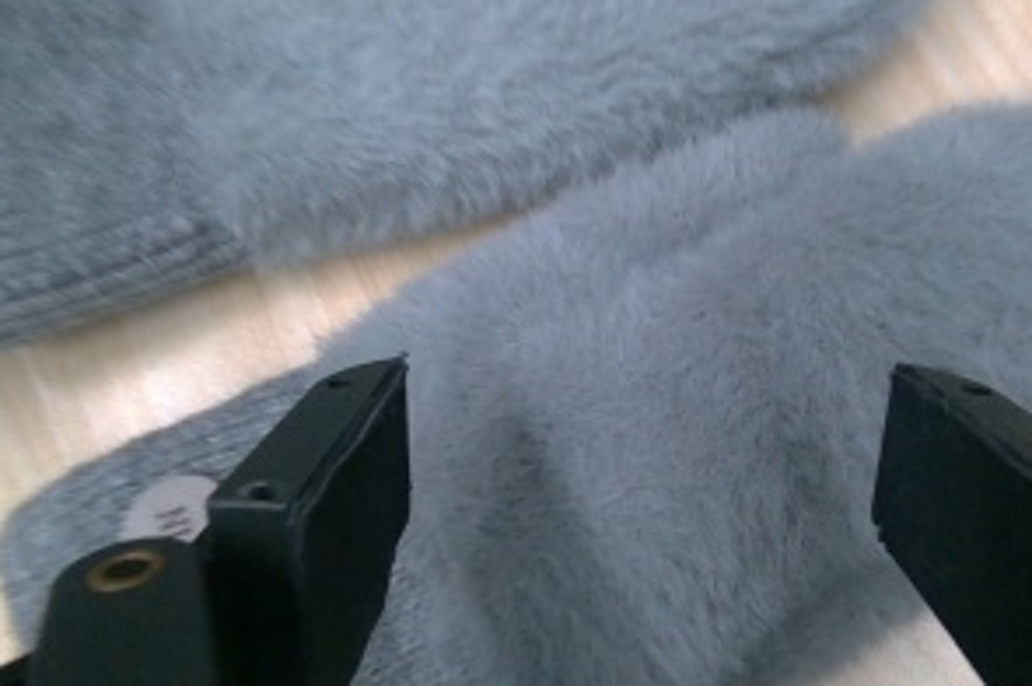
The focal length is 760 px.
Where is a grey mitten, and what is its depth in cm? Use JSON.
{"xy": [655, 344], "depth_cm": 12.9}
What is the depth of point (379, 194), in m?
0.15
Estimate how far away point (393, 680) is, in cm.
11.5
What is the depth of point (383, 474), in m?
0.09
